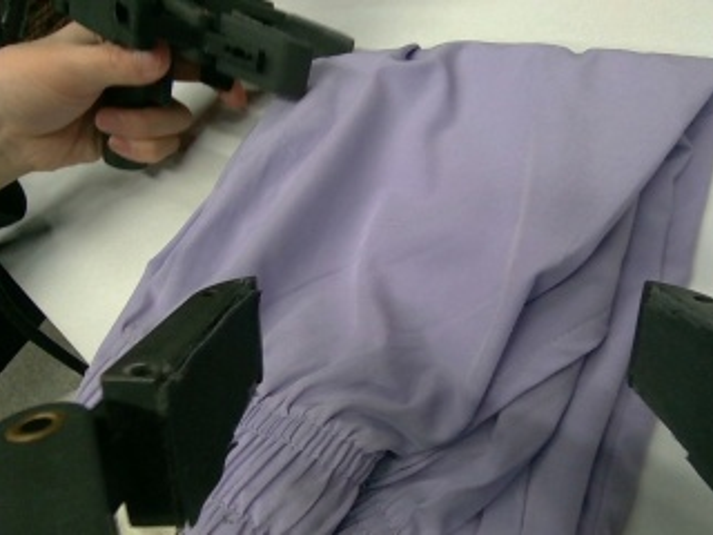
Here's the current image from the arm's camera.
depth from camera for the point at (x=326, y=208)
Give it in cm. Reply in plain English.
About 18.8 centimetres.

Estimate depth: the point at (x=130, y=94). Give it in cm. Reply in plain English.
Estimated at 26.5 centimetres.

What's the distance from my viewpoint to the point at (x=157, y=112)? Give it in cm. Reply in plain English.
The camera is 27.1 centimetres from the point at (x=157, y=112).

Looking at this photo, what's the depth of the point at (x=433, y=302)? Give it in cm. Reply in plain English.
Maybe 15.8 centimetres.

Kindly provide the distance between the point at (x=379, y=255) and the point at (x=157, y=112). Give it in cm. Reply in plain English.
~17.2 centimetres

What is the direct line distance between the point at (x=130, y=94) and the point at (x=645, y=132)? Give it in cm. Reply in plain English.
Around 24.6 centimetres.

